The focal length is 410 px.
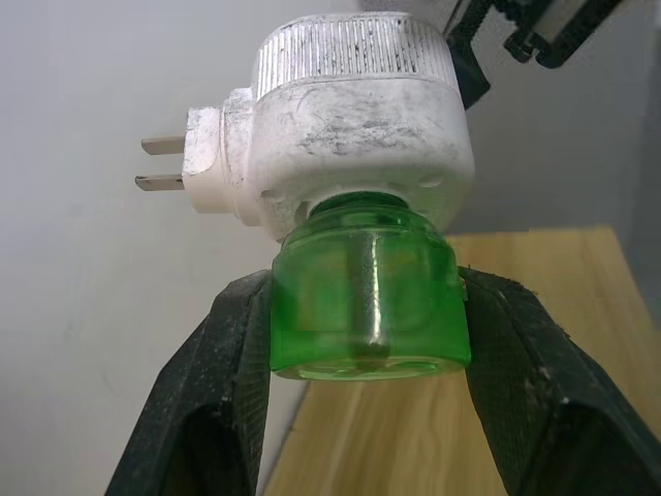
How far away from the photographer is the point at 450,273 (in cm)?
8.4

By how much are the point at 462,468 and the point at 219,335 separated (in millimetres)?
307

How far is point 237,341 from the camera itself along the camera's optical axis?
0.068 meters

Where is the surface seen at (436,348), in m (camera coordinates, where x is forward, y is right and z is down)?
(0.076, 0.020, 0.019)

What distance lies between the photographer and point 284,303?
0.271 feet

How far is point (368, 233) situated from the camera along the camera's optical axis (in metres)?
0.081

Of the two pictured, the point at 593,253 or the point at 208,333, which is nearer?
the point at 208,333

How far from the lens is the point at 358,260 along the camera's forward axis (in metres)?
0.080

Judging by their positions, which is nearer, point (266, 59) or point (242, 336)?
point (242, 336)

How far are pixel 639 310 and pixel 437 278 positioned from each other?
0.412 metres

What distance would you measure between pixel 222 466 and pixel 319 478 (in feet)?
1.028

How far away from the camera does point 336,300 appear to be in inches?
3.08

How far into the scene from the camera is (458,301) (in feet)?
0.269

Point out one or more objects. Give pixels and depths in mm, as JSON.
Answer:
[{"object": "green bottle", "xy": [367, 300], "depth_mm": 77}]

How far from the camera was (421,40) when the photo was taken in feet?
0.301

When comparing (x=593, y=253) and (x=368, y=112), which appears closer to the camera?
(x=368, y=112)

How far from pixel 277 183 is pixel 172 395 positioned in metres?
0.047

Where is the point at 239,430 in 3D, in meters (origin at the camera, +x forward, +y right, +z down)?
(0.061, -0.014, 0.028)
